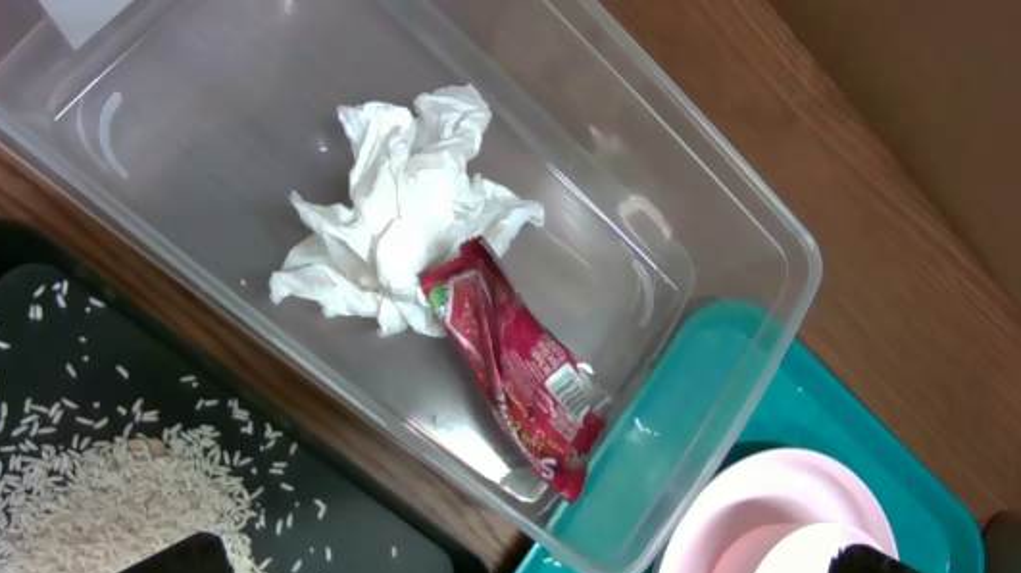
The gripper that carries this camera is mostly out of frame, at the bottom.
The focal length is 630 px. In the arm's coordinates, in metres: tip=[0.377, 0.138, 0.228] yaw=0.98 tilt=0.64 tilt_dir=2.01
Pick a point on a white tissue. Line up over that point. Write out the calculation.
White tissue: pixel (397, 212)
Where the gripper would land: (361, 450)
Error right in the image ≈ 0.006 m
Error up in the image ≈ 0.106 m
Image right, in the arm's axes = (cos(yaw), sin(yaw)) = (cos(0.98), sin(0.98)) = (0.557, 0.830)
Image up, in the arm's axes = (-sin(yaw), cos(yaw)) = (-0.830, 0.557)
Move = error right · image right + error up · image up = 0.006 · (0.557, 0.830) + 0.106 · (-0.830, 0.557) = (-0.085, 0.064) m
Goal = tip + move = (0.377, 0.138) + (-0.085, 0.064) = (0.292, 0.202) m
Length of the move = √((-0.085)² + 0.064²) = 0.106 m
Lined up to begin with (within 0.02 m)? 0.106 ≥ 0.02, so no
